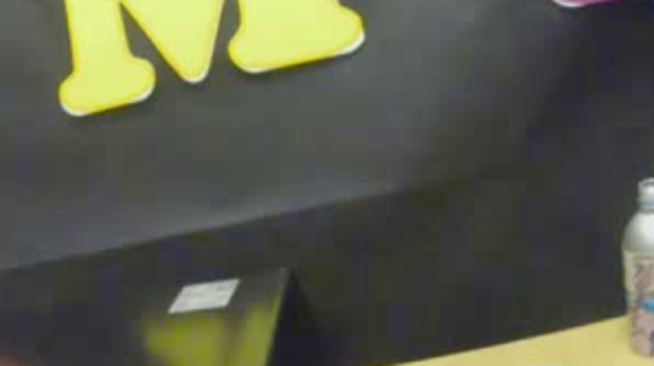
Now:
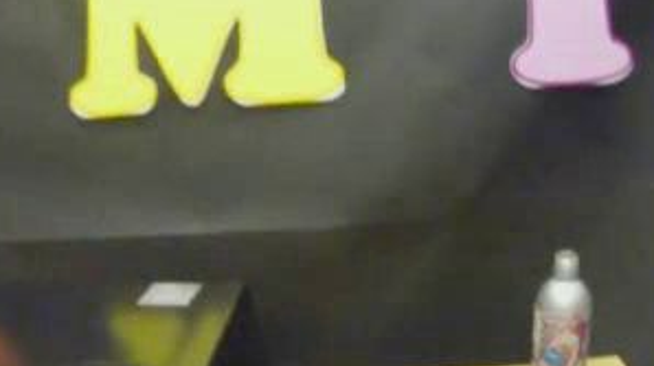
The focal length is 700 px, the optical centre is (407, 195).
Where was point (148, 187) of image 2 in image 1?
[161, 181]
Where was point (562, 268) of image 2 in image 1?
[649, 199]
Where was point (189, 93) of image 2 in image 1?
[191, 68]
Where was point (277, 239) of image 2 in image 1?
[317, 217]
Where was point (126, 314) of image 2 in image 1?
[160, 327]
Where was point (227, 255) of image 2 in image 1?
[263, 243]
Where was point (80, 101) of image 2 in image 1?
[71, 98]
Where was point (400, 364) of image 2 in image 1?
[481, 338]
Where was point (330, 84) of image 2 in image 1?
[347, 35]
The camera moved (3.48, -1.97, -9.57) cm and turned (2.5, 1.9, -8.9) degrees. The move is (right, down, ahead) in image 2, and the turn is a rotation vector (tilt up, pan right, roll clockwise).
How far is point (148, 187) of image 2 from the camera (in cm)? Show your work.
In image 1: (161, 181)
Lens distortion: too large to triangulate
Depth ≈ 84.0 cm
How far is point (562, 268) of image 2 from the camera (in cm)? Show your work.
In image 1: (649, 199)
Lens distortion: too large to triangulate
Depth ≈ 73.3 cm
